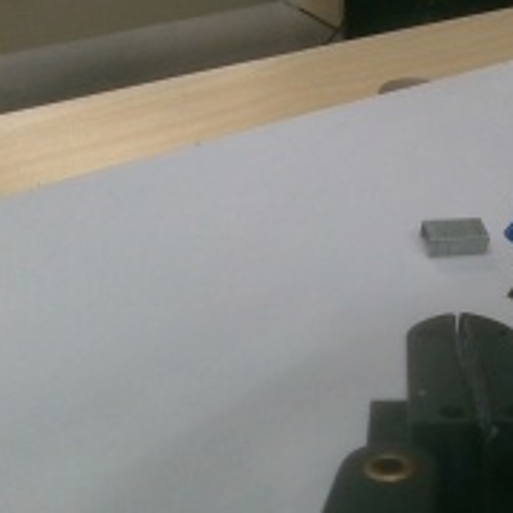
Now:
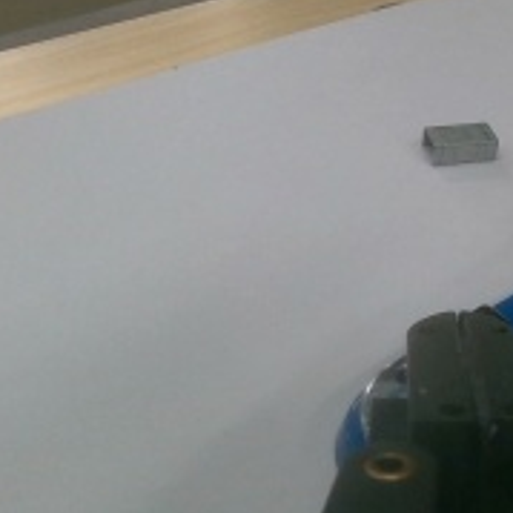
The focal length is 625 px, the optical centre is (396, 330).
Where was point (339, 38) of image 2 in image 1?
[350, 120]
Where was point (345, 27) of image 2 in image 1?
[356, 109]
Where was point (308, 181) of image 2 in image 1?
[313, 267]
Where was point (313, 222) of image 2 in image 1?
[316, 308]
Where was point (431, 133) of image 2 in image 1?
[428, 226]
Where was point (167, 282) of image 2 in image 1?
[180, 361]
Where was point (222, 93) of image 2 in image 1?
[238, 171]
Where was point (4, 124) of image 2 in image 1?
[36, 192]
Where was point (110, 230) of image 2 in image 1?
[130, 306]
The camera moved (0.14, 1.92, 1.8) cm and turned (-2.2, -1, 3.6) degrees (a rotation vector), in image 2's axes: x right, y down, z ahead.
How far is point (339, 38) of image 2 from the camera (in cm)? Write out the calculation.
Same point in image 1: (350, 120)
Lens distortion: small
Corrected for the turn = (350, 120) rotated by (2.2, 1, -3.6) degrees = (346, 96)
Parallax in y = 96 - 38 = 58 px
Pixels from centre = 96 - 330 = -234 px
Depth = (focal length * move down - pixels from centre * move ahead) / parallax = (625 * 1.92 - (-234) * 1.8) / 58 = (1200 - (-421.2)) / 58 = 1621.2 / 58 = 28.0 cm
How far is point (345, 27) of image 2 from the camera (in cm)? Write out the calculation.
Same point in image 1: (356, 109)
Lens distortion: small
Corrected for the turn = (356, 109) rotated by (2.2, 1, -3.6) degrees = (352, 85)
Parallax in y = 85 - 27 = 58 px
Pixels from centre = 85 - 330 = -245 px
Depth = (focal length * move down - pixels from centre * move ahead) / parallax = (625 * 1.92 - (-245) * 1.8) / 58 = (1200 - (-441)) / 58 = 1641 / 58 = 28.3 cm
